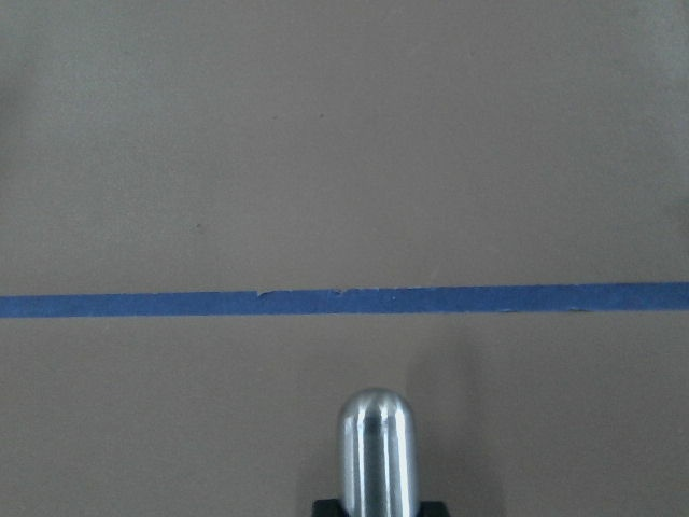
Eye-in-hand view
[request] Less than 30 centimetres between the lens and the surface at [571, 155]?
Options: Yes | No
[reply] Yes
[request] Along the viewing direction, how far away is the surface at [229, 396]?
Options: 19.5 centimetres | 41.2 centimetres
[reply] 19.5 centimetres
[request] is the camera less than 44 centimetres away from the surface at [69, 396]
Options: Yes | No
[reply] Yes
